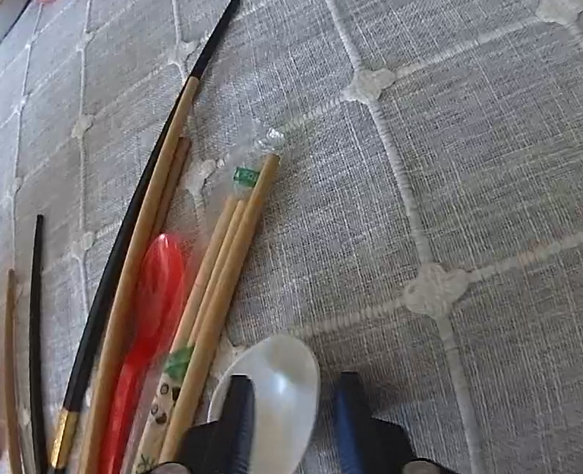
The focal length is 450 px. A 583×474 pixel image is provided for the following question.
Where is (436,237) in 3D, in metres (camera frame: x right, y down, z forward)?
(0.040, 0.000, 0.119)

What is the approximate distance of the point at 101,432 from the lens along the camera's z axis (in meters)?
0.155

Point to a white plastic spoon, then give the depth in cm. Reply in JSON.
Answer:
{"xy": [283, 409], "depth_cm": 11.6}

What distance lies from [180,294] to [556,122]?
0.435 feet

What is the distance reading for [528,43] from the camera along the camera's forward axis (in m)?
0.116

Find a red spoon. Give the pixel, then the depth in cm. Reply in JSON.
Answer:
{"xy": [146, 314], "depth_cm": 15.6}

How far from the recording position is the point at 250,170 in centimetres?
15.0

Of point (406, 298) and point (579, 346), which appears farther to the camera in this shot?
point (406, 298)

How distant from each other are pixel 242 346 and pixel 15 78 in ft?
0.979

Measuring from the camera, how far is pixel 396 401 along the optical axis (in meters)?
0.113

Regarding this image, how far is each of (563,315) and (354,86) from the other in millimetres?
95

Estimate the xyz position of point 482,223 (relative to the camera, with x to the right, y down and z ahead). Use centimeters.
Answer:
(5.1, -0.4, 11.3)

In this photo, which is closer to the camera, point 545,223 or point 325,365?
point 545,223

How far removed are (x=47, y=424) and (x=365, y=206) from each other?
0.182 m

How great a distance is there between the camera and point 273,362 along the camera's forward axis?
122 millimetres

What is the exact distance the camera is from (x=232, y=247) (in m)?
0.144

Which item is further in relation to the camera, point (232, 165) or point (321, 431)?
point (232, 165)

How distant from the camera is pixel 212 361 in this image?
143 millimetres

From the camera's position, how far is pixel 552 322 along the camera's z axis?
0.321 feet
